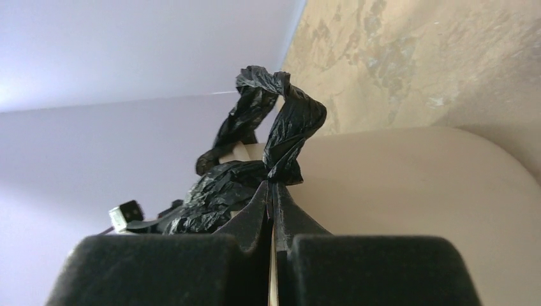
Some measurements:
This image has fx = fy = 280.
The offset in depth of pixel column 112, row 171 relative to pixel column 404, row 195 is 63.9 centimetres.
A straight line from pixel column 413, row 136 to pixel column 85, row 147 would be 90.2 centimetres long.
Seen from the camera, pixel column 51, row 171 lies at a depth of 78.1 centimetres.
From the camera's viewpoint, the closer of pixel column 413, row 136 and pixel column 85, row 147 is pixel column 413, row 136.
Comparing pixel column 363, row 33 and pixel column 193, row 110, the smaller distance from the camera belongs to pixel column 363, row 33.
The Euclidean distance from pixel column 193, row 110 to pixel column 363, row 33 measures 65.2 centimetres.
